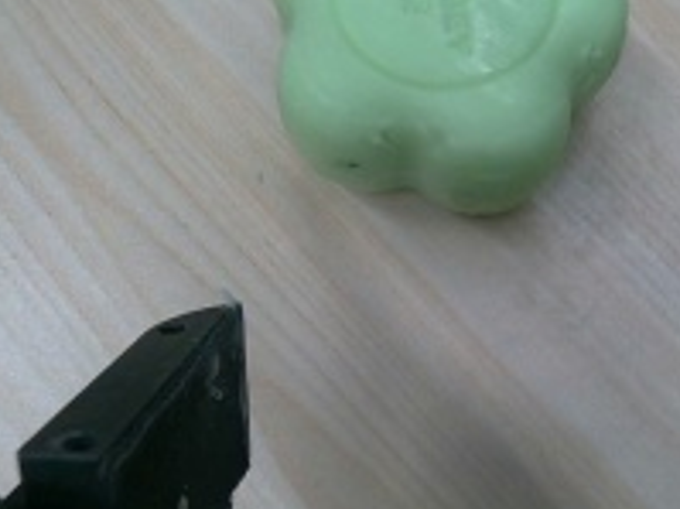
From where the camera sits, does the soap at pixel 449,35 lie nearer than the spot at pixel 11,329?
yes
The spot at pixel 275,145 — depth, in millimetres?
Roughly 161 mm.
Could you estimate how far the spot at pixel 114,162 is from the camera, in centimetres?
It's 16.4 cm away.
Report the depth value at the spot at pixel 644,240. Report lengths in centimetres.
Somewhere near 14.8 cm.
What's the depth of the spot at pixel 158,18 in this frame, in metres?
It's 0.171 m away.
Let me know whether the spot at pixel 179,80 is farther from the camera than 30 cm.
no
